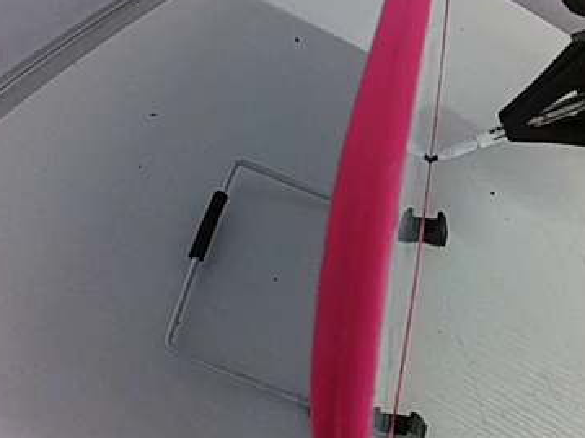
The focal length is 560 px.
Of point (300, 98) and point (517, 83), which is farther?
point (517, 83)

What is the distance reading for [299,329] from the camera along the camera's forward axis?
0.363 meters

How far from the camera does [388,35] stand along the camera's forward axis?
0.065 meters

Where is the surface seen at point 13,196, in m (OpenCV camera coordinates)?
(-0.209, -0.016, 0.381)

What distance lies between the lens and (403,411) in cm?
34.2

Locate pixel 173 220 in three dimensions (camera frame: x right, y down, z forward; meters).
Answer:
(-0.086, 0.001, 0.394)

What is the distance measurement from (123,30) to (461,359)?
41.9 cm

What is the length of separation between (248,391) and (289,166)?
18.2 centimetres

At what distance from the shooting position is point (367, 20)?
567 mm

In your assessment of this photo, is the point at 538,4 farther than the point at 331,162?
Yes

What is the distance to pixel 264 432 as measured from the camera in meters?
0.323

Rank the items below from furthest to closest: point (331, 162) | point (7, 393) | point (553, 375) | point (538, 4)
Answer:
point (538, 4) > point (331, 162) > point (553, 375) > point (7, 393)

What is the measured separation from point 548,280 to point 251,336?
0.244 m

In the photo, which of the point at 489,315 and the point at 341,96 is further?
the point at 341,96

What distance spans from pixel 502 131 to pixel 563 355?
0.183 m

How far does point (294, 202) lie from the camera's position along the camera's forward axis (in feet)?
1.378

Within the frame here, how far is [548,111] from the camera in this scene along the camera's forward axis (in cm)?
32.0

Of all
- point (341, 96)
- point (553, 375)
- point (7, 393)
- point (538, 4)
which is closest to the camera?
point (7, 393)

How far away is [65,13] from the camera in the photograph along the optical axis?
0.500 meters

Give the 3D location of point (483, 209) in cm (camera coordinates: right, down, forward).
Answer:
(16.0, -0.8, 44.8)

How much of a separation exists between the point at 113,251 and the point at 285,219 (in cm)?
12.8

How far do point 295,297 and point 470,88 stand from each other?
301 mm

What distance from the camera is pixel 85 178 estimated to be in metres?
0.400
